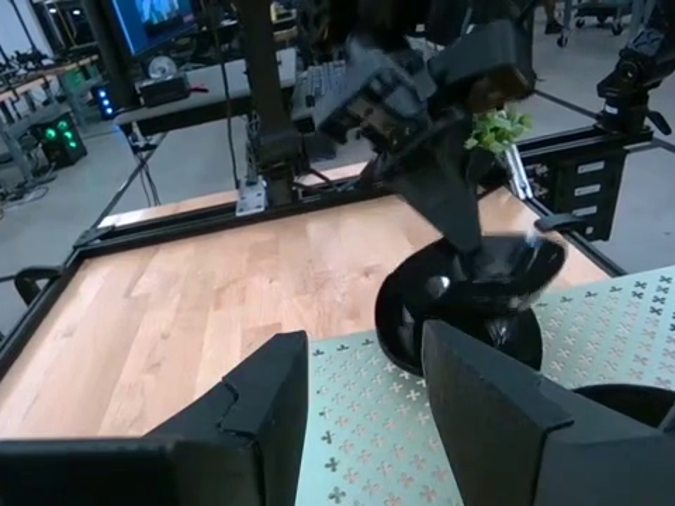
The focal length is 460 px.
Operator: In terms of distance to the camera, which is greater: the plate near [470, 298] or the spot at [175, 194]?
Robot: the spot at [175, 194]
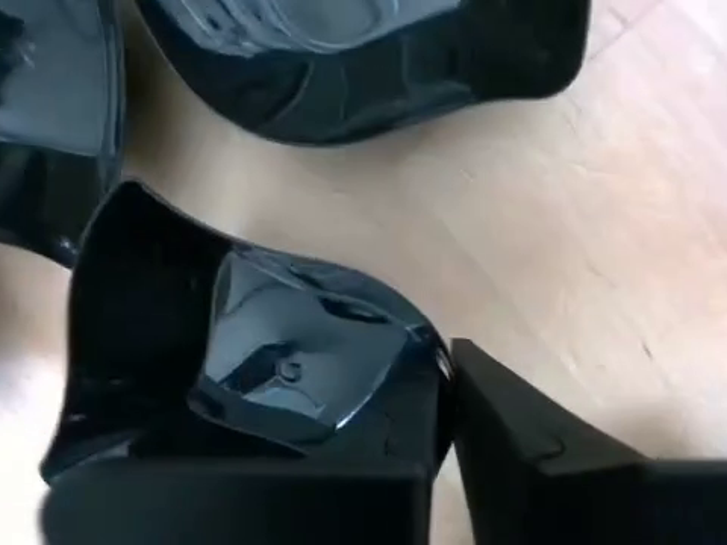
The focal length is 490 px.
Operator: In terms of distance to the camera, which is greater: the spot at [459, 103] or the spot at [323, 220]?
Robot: the spot at [323, 220]
